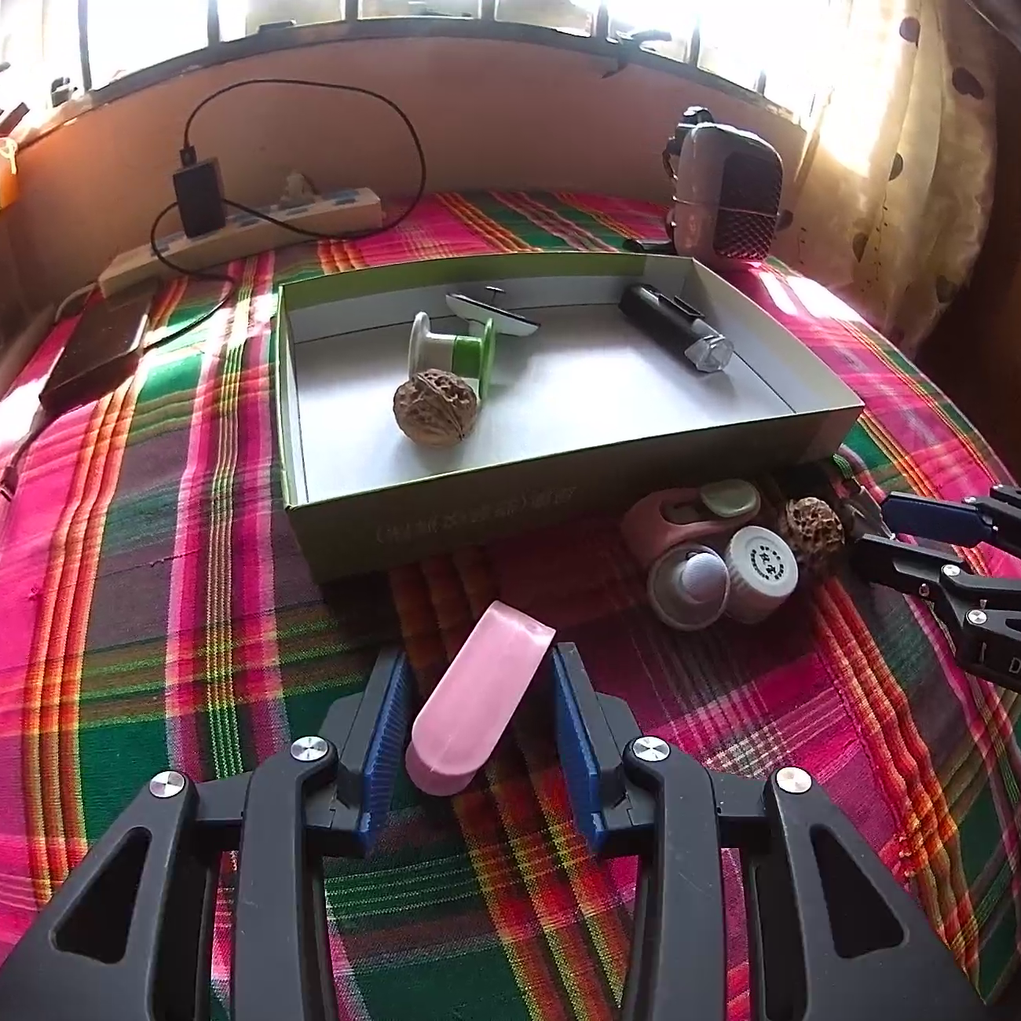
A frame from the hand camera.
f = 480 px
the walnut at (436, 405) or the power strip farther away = the power strip
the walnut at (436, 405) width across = 3.0 centimeters
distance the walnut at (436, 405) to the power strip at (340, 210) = 29.3 centimeters
